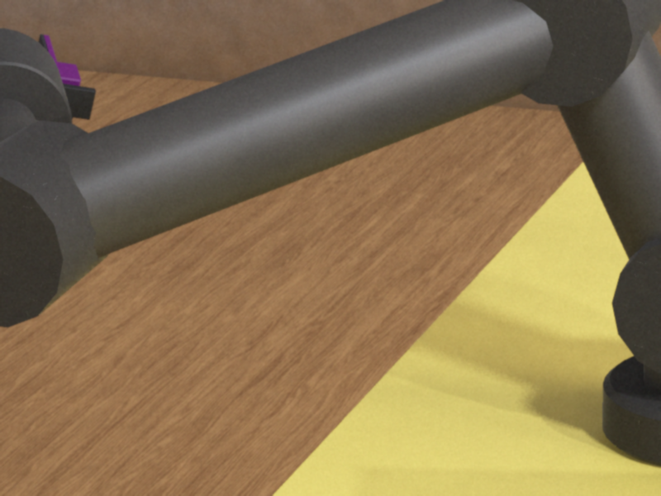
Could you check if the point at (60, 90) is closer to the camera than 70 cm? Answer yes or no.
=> No
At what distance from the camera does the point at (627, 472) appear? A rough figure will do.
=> 159 cm
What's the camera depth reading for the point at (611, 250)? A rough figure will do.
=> 194 cm
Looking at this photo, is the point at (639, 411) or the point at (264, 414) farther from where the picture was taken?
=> The point at (264, 414)
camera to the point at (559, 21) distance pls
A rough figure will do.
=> 153 cm
